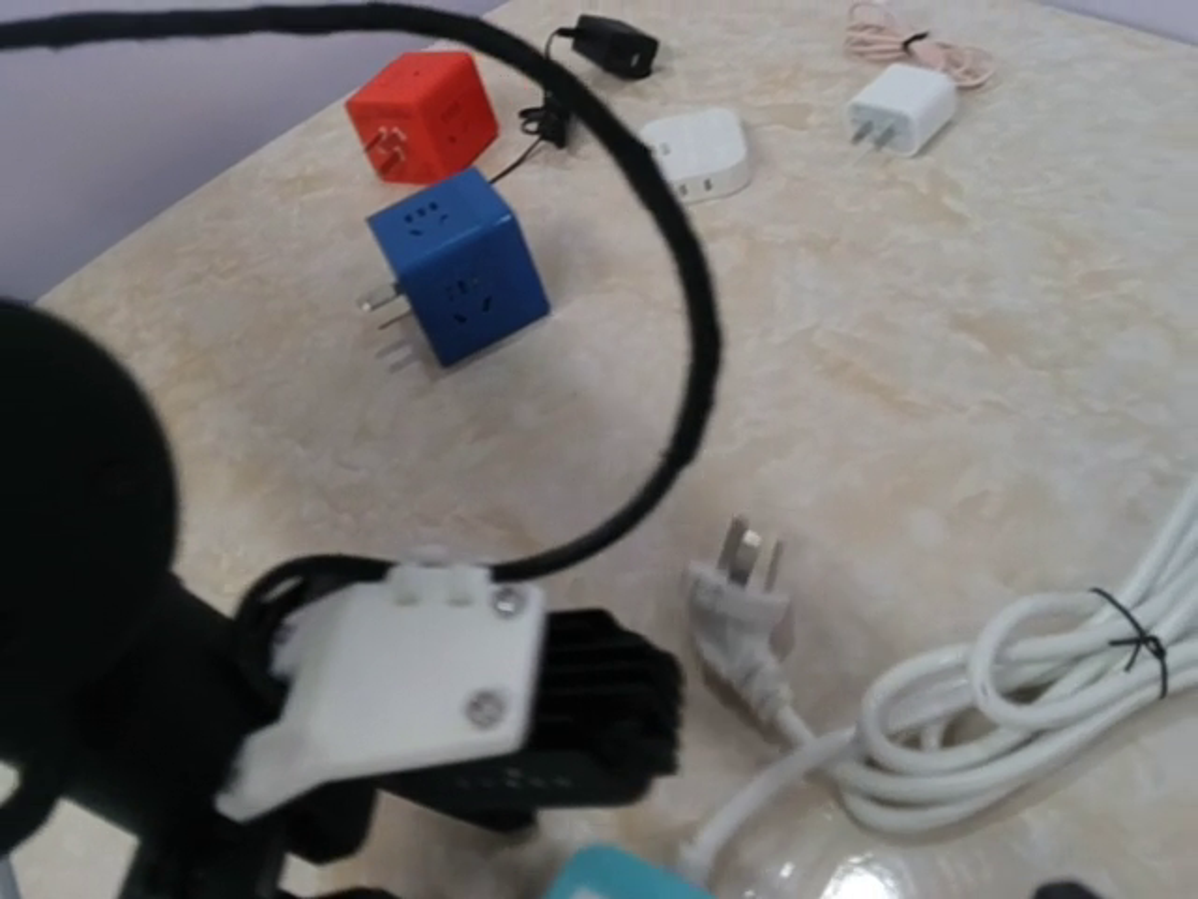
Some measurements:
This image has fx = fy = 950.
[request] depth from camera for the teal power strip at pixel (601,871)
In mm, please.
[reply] roughly 237 mm
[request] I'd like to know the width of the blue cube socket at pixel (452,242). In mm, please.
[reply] roughly 56 mm
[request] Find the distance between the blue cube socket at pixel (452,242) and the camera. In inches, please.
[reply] roughly 15.9 in
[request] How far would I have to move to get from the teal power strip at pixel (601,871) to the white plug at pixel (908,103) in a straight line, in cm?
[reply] roughly 38.4 cm
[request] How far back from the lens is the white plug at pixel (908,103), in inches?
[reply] roughly 17.5 in
